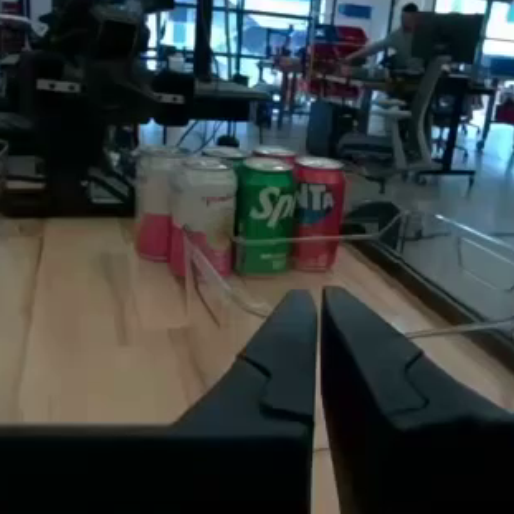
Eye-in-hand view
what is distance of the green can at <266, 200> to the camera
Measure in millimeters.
I'd estimate 552 millimeters.
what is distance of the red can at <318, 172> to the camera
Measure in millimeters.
I'd estimate 577 millimeters.
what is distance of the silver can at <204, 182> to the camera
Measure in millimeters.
I'd estimate 527 millimeters.
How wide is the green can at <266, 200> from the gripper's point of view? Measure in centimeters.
Around 5.9 centimeters, I'd say.
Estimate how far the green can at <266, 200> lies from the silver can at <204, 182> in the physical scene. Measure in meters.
They're about 0.069 meters apart.
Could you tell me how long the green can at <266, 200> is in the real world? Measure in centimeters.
Roughly 12.2 centimeters at its longest.
